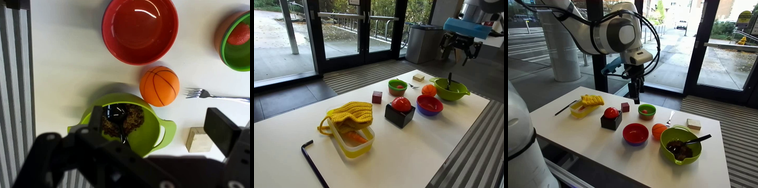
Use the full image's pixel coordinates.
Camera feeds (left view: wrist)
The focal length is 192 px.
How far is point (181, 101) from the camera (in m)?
0.50
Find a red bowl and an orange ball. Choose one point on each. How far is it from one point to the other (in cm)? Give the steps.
Red bowl: pixel (138, 28), depth ≈ 40.0 cm
Orange ball: pixel (160, 86), depth ≈ 39.1 cm
Offset across the image ≈ 12.9 cm
Depth offset = 40.0 − 39.1 = 0.9 cm
Straight-line distance = √(offset across the image² + depth offset²) = √(12.9² + 0.9²) = 12.9 cm
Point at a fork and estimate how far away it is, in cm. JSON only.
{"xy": [221, 97], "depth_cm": 50.5}
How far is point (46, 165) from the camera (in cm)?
8.7
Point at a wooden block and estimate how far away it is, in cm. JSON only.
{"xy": [198, 142], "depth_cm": 54.6}
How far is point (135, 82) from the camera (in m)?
0.47
